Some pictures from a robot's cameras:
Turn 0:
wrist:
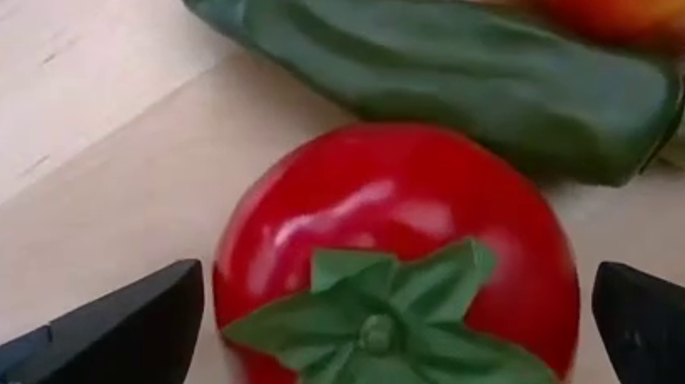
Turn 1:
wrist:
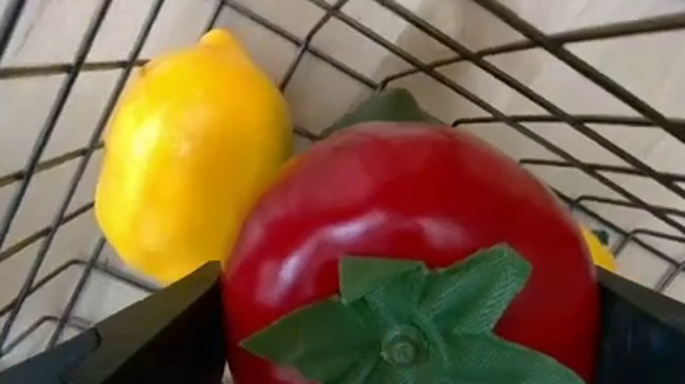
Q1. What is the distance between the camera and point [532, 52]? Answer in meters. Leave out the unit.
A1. 0.182

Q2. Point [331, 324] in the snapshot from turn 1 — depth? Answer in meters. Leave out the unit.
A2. 0.077

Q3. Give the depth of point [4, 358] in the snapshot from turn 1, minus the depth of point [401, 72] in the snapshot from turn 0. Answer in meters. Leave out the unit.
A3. 0.086

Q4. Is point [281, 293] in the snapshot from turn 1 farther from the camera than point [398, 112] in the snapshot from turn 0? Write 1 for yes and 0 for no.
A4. 0

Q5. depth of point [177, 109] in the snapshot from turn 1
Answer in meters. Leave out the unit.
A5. 0.131

